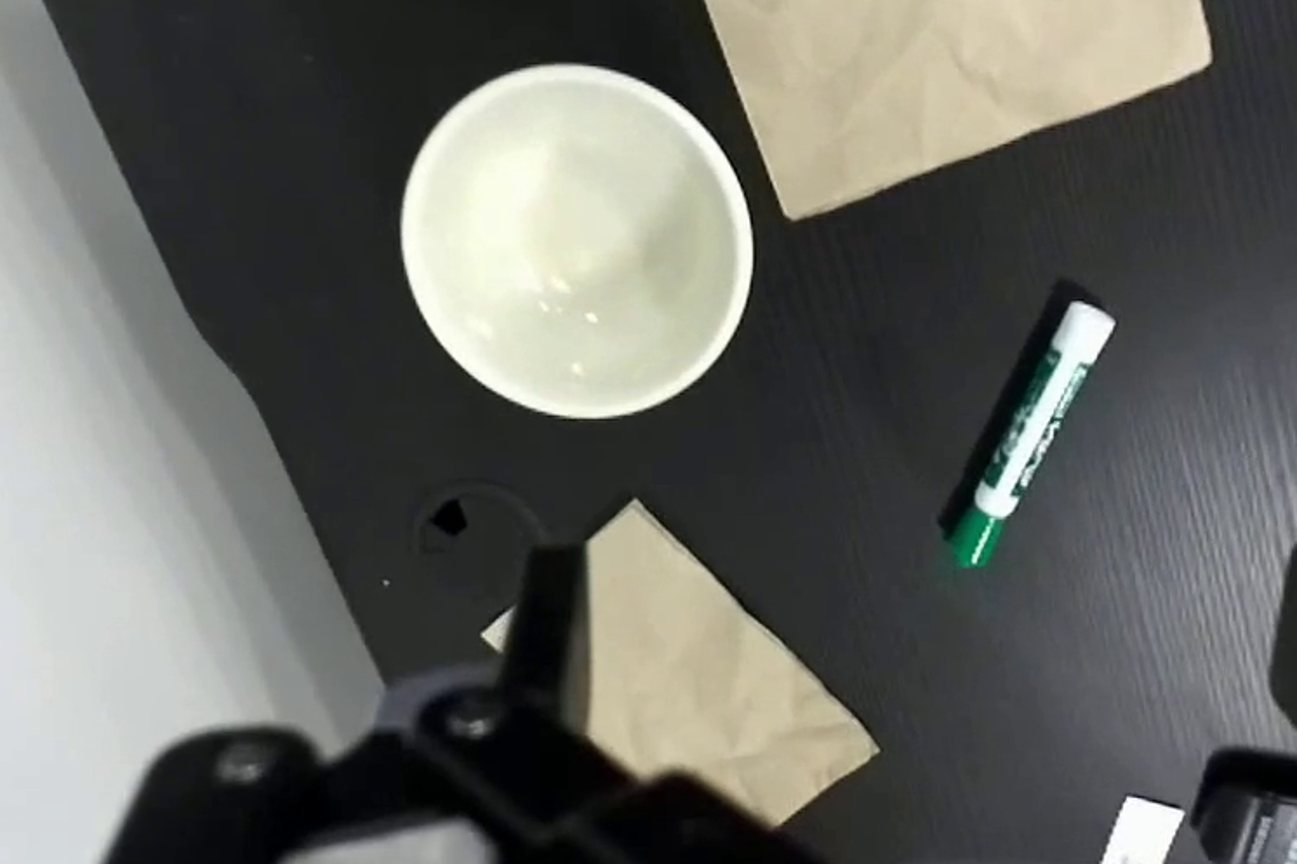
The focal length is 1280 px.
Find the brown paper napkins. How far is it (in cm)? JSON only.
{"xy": [960, 9], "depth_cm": 46.6}
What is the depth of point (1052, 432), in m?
0.51
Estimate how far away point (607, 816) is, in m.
0.09
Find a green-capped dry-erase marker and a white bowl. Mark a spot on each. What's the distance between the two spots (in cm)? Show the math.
Green-capped dry-erase marker: at (1035, 435), depth ~ 51.2 cm
White bowl: at (574, 240), depth ~ 50.5 cm
Difference across the image ~ 20.0 cm
Depth difference = 51.2 - 50.5 = 0.7 cm
Total distance = sqrt(difference across the image**2 + depth difference**2) = sqrt(20.0**2 + 0.7**2) = 20.0 cm
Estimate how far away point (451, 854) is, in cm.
11.2
